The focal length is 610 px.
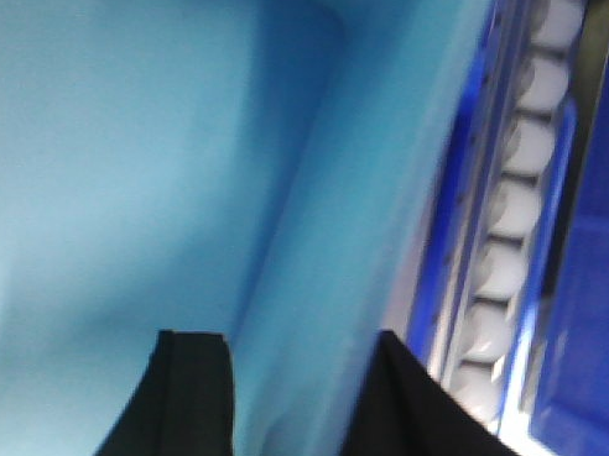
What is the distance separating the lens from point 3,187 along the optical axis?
19.1cm

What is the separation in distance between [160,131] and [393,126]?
10.6 cm

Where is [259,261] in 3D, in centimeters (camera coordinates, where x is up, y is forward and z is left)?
(-1.2, 21.2, 1.6)

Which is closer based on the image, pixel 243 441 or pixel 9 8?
pixel 243 441

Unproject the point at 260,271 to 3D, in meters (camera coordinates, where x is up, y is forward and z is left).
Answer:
(-0.015, 0.212, 0.015)

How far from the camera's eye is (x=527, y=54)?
31.9 centimetres

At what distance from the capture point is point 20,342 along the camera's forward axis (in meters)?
0.197

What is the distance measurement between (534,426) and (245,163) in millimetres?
220

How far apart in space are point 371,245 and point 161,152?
0.389ft

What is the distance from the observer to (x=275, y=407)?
0.380 feet

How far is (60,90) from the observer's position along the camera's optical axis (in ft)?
0.629

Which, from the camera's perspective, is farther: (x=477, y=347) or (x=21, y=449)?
(x=477, y=347)

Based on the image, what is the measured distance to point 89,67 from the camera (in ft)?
0.633

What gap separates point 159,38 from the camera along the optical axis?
19.7 cm

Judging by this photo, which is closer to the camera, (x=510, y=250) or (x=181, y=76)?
(x=181, y=76)

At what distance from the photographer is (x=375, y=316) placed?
9.2cm

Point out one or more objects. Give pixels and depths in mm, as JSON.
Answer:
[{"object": "turquoise box", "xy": [74, 152], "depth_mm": 194}]

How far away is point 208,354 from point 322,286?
32 mm
